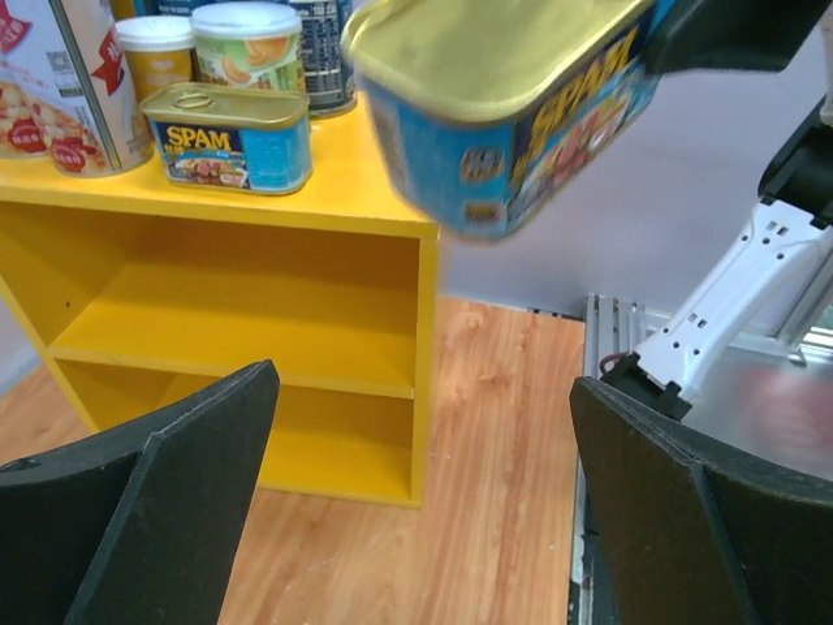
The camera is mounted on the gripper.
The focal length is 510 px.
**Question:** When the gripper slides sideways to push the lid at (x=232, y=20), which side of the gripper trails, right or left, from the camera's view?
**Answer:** right

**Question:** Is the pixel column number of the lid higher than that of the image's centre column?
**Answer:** no

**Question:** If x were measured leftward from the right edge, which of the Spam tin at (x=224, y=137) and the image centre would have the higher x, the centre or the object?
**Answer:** the object

